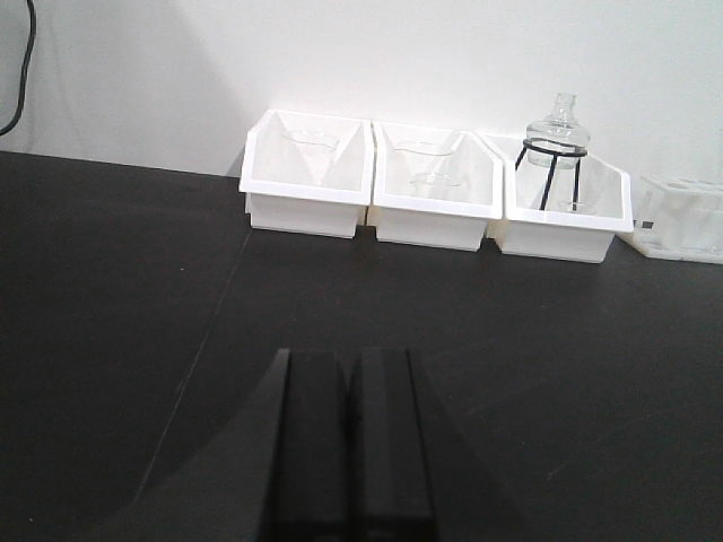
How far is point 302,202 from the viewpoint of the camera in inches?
26.34

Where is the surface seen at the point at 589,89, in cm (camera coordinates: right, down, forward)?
(35.6, -23.0, 82.6)

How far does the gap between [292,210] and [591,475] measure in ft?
1.41

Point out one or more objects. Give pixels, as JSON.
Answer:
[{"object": "clear glass flask", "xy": [558, 120]}, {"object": "black wire stand", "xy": [554, 171]}]

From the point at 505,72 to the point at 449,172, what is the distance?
17.0 cm

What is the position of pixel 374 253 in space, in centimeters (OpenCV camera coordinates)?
(3.3, 0.8, 65.8)

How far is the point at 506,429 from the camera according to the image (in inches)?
15.62

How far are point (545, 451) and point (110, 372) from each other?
1.013ft

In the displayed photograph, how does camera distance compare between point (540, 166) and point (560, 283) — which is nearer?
point (560, 283)

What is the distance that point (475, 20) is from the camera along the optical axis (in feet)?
2.57

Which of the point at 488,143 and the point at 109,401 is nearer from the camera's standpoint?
the point at 109,401

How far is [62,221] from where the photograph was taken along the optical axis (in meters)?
0.64

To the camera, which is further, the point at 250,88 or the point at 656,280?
the point at 250,88

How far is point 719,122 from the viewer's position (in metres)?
0.85

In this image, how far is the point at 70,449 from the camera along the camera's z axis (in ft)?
1.10

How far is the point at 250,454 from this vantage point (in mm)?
80

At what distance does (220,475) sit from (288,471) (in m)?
0.01

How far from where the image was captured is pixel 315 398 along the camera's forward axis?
9.7cm
